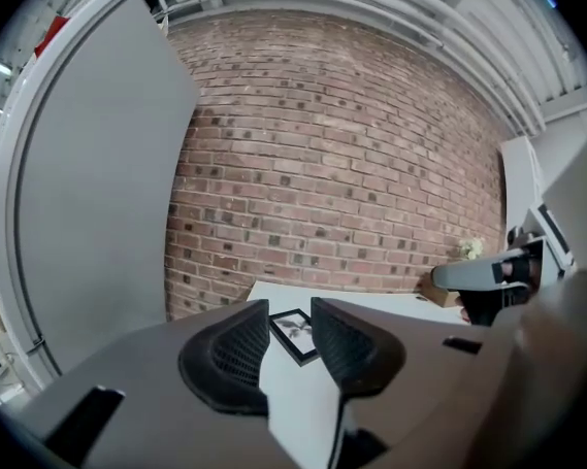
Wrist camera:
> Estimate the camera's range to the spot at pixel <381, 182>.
approximately 58.5 cm
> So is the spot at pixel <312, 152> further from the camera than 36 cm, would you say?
yes
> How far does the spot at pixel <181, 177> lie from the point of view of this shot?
approximately 54.1 cm
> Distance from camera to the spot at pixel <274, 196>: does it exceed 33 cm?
yes
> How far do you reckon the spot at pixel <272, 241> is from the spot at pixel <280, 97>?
approximately 61.8 cm
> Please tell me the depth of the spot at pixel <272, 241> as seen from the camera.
approximately 58.5 cm
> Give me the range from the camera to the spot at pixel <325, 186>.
approximately 57.6 cm
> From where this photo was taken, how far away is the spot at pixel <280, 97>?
approximately 52.9 cm
